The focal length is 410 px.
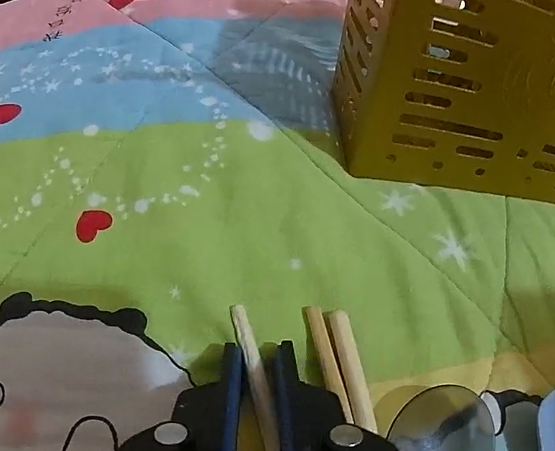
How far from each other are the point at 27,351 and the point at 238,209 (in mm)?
91

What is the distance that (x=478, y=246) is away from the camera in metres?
0.16

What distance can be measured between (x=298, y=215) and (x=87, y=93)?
128mm

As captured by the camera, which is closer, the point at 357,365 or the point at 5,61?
the point at 357,365

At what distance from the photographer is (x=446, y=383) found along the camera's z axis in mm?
119

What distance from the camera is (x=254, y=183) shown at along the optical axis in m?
0.16

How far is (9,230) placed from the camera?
0.447ft

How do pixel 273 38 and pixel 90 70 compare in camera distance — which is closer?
pixel 90 70

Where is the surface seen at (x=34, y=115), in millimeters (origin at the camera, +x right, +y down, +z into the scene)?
(-121, -58, 177)

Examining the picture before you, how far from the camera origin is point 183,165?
0.537 ft

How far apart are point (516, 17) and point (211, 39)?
0.565 feet

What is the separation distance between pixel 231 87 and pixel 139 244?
0.329 feet

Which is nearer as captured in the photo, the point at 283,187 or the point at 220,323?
the point at 220,323

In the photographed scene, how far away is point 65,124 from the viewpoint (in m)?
0.17

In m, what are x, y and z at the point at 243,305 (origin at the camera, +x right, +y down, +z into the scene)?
(-0.011, 0.026, 0.131)

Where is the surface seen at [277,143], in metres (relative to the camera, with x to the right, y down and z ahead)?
(0.000, -0.036, 0.178)

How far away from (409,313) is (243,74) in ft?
0.48

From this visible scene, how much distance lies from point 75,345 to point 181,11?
0.23 meters

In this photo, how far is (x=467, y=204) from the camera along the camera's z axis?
173mm

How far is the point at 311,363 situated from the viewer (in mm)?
121

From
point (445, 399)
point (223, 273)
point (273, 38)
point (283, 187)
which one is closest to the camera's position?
point (445, 399)

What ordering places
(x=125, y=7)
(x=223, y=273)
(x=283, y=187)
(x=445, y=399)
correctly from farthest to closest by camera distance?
(x=125, y=7) > (x=283, y=187) > (x=223, y=273) > (x=445, y=399)

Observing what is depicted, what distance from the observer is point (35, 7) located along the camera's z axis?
0.873ft
